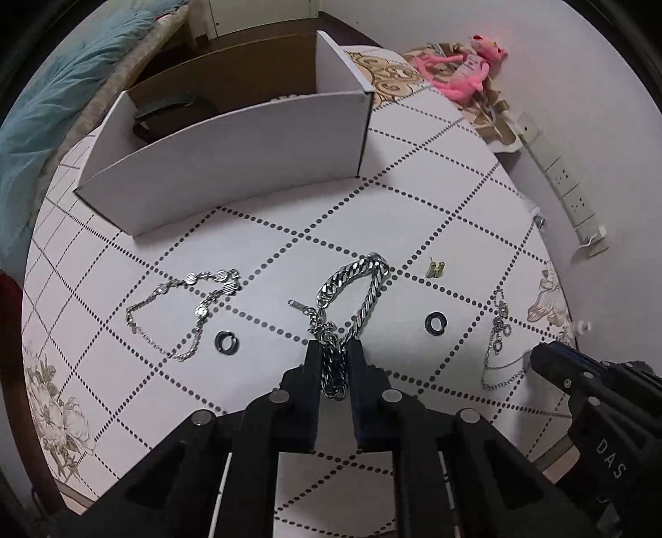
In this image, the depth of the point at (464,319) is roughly 14.1 centimetres.
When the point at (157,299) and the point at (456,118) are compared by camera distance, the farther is the point at (456,118).
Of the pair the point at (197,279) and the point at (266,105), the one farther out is the point at (197,279).
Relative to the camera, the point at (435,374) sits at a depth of 13.1 centimetres.
